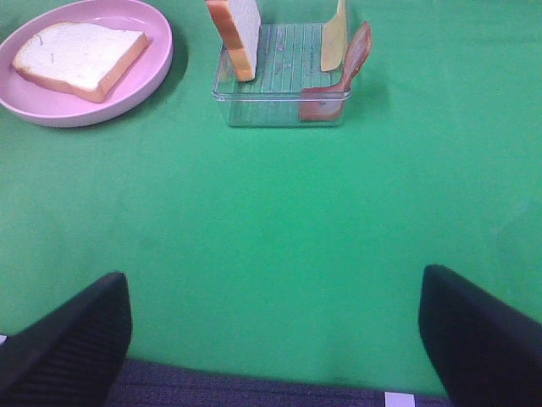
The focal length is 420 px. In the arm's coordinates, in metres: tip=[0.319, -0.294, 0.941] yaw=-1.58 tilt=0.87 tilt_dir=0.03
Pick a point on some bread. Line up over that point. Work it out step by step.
Bread: at (78, 58)
Going straight down, the gripper lands at: (276, 373)
Error right in the image ≈ -0.216 m
Error up in the image ≈ 0.324 m
Image right, in the arm's axes = (cos(yaw), sin(yaw)) = (cos(-1.58), sin(-1.58)) = (-0.009, -1.000)
Image up, in the arm's axes = (-sin(yaw), cos(yaw)) = (1.000, -0.009)
Move = error right * image right + error up * image up = -0.216 * (-0.009, -1.000) + 0.324 * (1.000, -0.009) = (0.326, 0.213) m
Goal = tip + move = (0.319, -0.294) + (0.326, 0.213) = (0.645, -0.081) m
Length of the move = sqrt(0.326^2 + 0.213^2) = 0.389 m
Already lined up (within 0.02 m)? 0.389 >= 0.02, so no
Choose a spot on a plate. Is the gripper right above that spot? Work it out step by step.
Plate: at (42, 106)
Going straight down, the gripper lands at: (276, 373)
Error right in the image ≈ -0.253 m
Error up in the image ≈ 0.274 m
Image right, in the arm's axes = (cos(yaw), sin(yaw)) = (cos(-1.58), sin(-1.58)) = (-0.009, -1.000)
Image up, in the arm's axes = (-sin(yaw), cos(yaw)) = (1.000, -0.009)
Move = error right * image right + error up * image up = -0.253 * (-0.009, -1.000) + 0.274 * (1.000, -0.009) = (0.276, 0.251) m
Goal = tip + move = (0.319, -0.294) + (0.276, 0.251) = (0.595, -0.043) m
Length of the move = sqrt(0.276^2 + 0.251^2) = 0.373 m
Lined up (within 0.02 m)? 0.373 >= 0.02, so no
